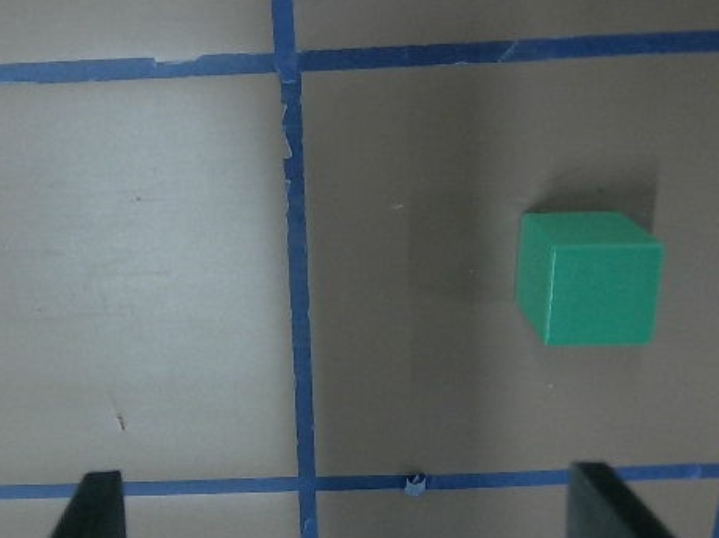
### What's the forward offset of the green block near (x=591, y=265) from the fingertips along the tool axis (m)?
0.16 m

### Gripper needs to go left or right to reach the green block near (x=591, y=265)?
Right

